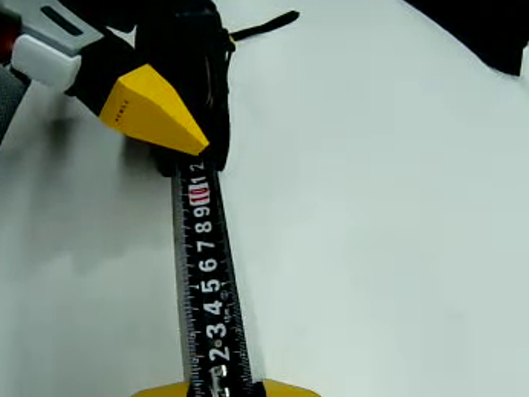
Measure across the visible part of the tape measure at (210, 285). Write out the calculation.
Real span ≈ 2.2 cm
Edge pixels: (179, 290), (235, 281)
Apparent span = √((235 − 179)² + (290 − 281)²) = 57 px
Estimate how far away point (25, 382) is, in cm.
12.5
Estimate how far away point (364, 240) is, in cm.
15.4
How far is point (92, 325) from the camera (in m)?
0.140
